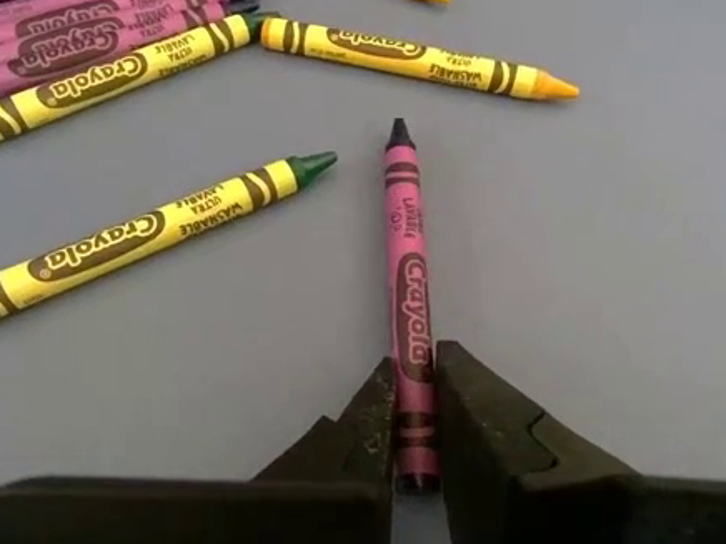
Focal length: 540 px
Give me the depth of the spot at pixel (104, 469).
It's roughly 96 mm from the lens.
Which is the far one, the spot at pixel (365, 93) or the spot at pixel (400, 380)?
The spot at pixel (365, 93) is further.
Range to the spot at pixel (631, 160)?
Around 147 mm.
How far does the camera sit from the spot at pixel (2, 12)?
That's 148 mm.
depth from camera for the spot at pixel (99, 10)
Close to 151 mm.
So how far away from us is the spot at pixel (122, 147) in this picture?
The camera is 135 mm from the spot at pixel (122, 147).
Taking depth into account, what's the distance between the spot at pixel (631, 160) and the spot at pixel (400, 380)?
Close to 96 mm.
